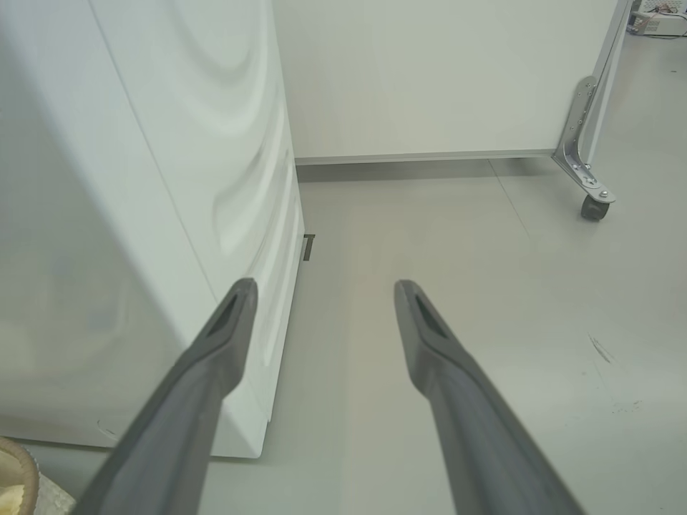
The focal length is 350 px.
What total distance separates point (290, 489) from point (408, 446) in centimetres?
15.3

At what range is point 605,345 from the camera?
53.6 cm

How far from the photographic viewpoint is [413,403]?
18.61 inches

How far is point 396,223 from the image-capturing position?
2.666 feet

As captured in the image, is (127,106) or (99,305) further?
(99,305)

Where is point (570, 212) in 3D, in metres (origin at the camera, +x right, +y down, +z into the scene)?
(0.488, -0.097, 0.813)

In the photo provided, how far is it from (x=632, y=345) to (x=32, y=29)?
70.9cm

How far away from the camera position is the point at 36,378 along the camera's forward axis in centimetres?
26.6

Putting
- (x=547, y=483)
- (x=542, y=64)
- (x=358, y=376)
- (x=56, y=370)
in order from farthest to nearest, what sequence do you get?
1. (x=542, y=64)
2. (x=358, y=376)
3. (x=56, y=370)
4. (x=547, y=483)

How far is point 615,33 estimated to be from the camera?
731mm

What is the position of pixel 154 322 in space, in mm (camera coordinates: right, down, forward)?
(-123, 41, 212)

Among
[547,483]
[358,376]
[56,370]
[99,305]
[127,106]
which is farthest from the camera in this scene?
[358,376]

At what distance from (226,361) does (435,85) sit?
0.83 meters

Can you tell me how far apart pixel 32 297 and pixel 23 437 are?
1.157ft

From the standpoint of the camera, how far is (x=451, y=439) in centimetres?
6.8

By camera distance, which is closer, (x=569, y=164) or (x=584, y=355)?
(x=584, y=355)

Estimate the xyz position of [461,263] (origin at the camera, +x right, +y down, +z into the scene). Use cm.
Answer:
(22.0, 1.3, 69.4)

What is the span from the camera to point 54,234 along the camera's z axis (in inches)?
6.44

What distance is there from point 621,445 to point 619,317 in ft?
0.74

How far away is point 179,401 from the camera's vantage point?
0.06 meters

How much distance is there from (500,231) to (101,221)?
751mm

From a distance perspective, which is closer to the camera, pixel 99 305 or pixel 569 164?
pixel 99 305

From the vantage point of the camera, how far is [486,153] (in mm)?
879
